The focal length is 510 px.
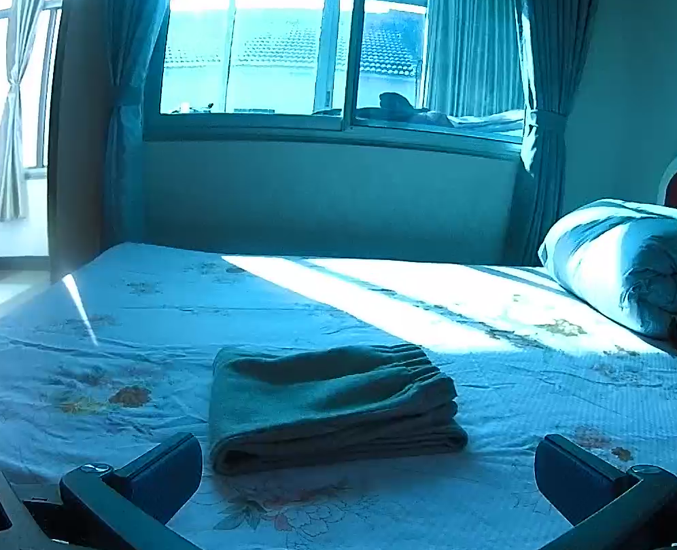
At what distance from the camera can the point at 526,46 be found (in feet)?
6.20

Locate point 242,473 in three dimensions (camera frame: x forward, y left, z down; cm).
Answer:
(49.1, 10.1, 20.3)

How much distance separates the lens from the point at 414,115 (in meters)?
2.25

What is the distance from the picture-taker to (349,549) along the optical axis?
388 millimetres

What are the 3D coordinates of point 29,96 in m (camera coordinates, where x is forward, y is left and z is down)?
(3.155, 2.328, -1.385)

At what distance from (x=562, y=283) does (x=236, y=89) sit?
5.208ft

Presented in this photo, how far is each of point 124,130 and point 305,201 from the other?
2.526 ft

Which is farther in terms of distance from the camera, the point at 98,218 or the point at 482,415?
the point at 98,218

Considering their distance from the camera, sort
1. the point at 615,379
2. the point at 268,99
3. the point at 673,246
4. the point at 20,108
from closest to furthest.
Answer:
the point at 615,379 → the point at 673,246 → the point at 268,99 → the point at 20,108

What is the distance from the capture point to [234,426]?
52.6cm

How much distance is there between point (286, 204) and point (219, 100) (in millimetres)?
615

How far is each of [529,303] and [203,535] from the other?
1022mm

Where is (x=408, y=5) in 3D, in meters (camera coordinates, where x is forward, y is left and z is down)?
(2.207, -0.315, -1.312)

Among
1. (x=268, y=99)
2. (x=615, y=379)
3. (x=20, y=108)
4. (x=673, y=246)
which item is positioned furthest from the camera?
(x=20, y=108)

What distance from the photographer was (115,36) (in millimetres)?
1679

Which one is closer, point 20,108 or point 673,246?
point 673,246

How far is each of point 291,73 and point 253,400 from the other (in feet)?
6.17

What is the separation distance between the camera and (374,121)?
2088mm

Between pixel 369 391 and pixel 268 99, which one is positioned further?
pixel 268 99

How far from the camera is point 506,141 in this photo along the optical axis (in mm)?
2093

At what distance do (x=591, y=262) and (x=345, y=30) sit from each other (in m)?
1.43

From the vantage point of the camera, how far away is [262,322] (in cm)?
96.8

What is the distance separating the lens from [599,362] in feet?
2.78
